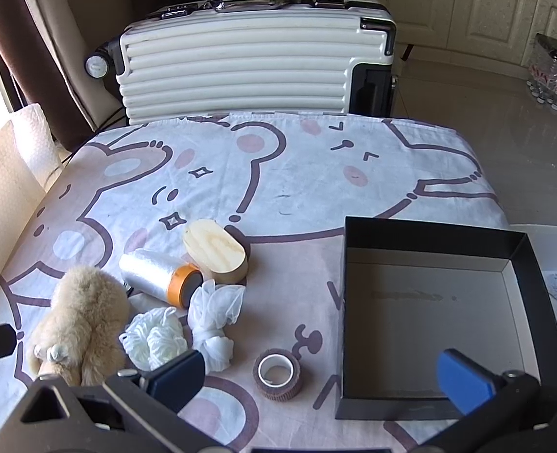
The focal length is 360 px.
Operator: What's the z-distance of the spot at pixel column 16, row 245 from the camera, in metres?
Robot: ~0.405 m.
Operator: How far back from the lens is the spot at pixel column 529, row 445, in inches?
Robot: ~1.7 in.
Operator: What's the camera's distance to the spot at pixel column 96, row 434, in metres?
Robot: ~0.055 m.
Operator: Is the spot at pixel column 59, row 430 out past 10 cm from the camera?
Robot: No.
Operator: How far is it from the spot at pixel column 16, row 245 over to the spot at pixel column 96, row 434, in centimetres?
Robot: ~48.2 cm.
